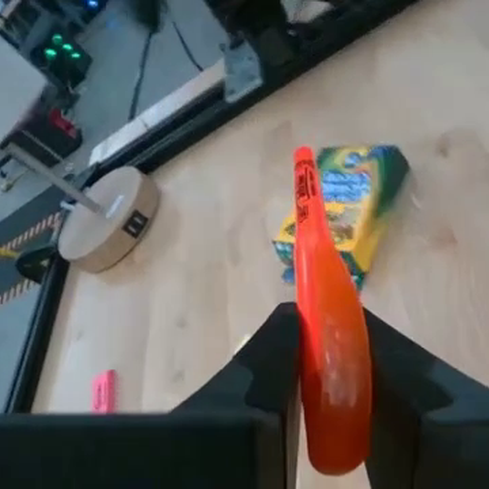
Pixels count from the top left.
Question: From where this photo was taken, how far away is the orange marker at (336, 347)?
a. 3 inches
b. 2 inches
Answer: a. 3 inches

Question: How much lateral travel brings the tool tip in line with the pink eraser at (106, 381)?
a. right 7 inches
b. left 7 inches
Answer: b. left 7 inches

Question: how far till the fingertips are even with the pink eraser at (106, 381)
a. 9 inches
b. 5 inches
Answer: a. 9 inches

